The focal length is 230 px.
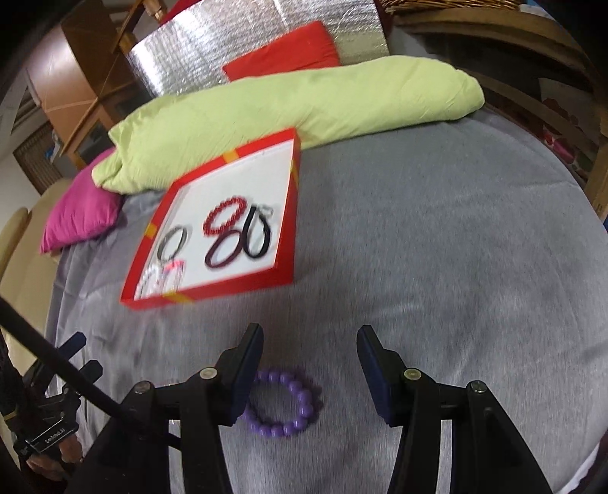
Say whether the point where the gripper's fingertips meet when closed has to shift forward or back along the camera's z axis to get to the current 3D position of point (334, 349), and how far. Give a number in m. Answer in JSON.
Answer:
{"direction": "forward", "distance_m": 0.029}

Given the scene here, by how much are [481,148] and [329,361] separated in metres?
0.334

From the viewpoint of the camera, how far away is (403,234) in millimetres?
196

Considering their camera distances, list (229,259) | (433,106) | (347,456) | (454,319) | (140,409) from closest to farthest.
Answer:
(140,409)
(347,456)
(454,319)
(229,259)
(433,106)

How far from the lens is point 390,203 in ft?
0.724

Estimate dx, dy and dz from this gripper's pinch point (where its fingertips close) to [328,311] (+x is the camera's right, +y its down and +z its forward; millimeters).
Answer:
(14, -3, 47)

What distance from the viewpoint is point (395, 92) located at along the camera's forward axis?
254 millimetres

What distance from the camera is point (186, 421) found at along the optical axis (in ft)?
0.169

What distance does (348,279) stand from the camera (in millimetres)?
187

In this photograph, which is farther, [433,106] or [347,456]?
[433,106]

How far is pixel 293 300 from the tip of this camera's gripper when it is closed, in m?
0.064

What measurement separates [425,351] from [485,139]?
1.066 feet

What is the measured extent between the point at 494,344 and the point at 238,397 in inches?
6.37

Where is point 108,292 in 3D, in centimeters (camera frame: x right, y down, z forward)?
(-38.6, 4.7, 32.8)

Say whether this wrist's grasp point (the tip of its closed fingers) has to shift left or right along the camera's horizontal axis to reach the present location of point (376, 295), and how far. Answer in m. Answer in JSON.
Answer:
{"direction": "right", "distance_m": 0.051}

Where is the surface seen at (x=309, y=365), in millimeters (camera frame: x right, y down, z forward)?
(1, 70, 157)

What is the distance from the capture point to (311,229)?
231mm

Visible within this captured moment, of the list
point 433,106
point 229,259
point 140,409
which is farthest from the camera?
point 433,106

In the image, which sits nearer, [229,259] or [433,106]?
[229,259]

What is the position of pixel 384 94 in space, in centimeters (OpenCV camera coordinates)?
(11.2, -25.6, 26.0)

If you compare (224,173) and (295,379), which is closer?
(295,379)

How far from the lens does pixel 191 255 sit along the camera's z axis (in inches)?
10.64

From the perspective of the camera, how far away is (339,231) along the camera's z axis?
21.8 cm

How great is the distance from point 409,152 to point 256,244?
0.751 feet

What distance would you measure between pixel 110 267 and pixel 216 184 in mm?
329

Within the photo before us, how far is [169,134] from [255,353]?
433 millimetres

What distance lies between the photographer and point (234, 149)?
35.0 centimetres
